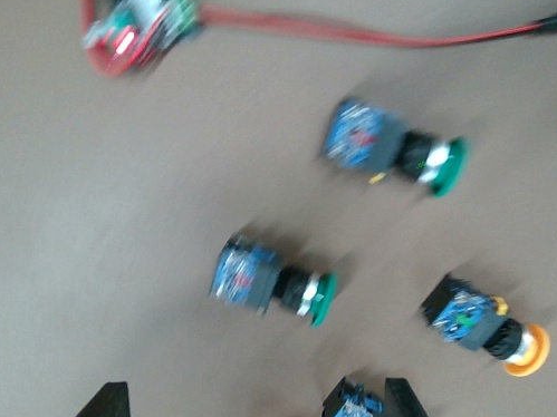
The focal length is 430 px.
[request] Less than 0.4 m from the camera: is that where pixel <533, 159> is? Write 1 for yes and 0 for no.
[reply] 1
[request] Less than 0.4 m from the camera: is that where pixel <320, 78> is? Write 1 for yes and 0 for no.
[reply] 1
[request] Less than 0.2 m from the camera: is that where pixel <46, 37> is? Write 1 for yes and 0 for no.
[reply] 0
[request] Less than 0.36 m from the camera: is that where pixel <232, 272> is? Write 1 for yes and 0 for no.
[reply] 1
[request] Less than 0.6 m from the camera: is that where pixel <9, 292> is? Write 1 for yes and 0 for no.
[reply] 1
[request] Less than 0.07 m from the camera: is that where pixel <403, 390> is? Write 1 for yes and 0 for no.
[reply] 0
